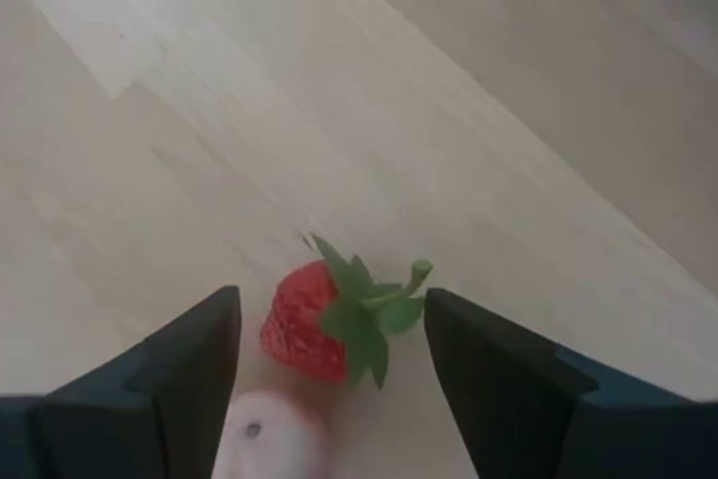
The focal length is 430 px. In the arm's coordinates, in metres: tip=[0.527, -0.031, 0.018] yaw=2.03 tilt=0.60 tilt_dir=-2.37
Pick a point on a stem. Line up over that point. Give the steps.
Stem: pixel (375, 304)
Where the gripper would land: (342, 310)
Gap right in the image ≈ 0.008 m
Gap up in the image ≈ 0.002 m
Image right, in the arm's axes = (cos(yaw), sin(yaw)) = (cos(2.03), sin(2.03)) = (-0.443, 0.896)
Image up, in the arm's axes = (-sin(yaw), cos(yaw)) = (-0.896, -0.443)
Move = gap right × image right + gap up × image up = 0.008 × (-0.443, 0.896) + 0.002 × (-0.896, -0.443) = (-0.005, 0.006) m
New position = tip + move = (0.527, -0.031) + (-0.005, 0.006) = (0.522, -0.025) m
Length of the move = √((-0.005)² + 0.006²) = 0.008 m
Lined up to begin with (within 0.02 m)? 0.008 < 0.02, so yes
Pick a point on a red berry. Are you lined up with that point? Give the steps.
Red berry: pixel (293, 339)
Where the gripper would land: (342, 310)
Gap right in the image ≈ -0.014 m
Gap up in the image ≈ -0.008 m
Image right, in the arm's axes = (cos(yaw), sin(yaw)) = (cos(2.03), sin(2.03)) = (-0.443, 0.896)
Image up, in the arm's axes = (-sin(yaw), cos(yaw)) = (-0.896, -0.443)
Move = gap right × image right + gap up × image up = -0.014 × (-0.443, 0.896) + (-0.008) × (-0.896, -0.443) = (0.013, -0.009) m
New position = tip + move = (0.527, -0.031) + (0.013, -0.009) = (0.540, -0.040) m
Length of the move = √(0.013² + (-0.009)²) = 0.016 m
Lined up (within 0.02 m)? 0.016 < 0.02, so yes
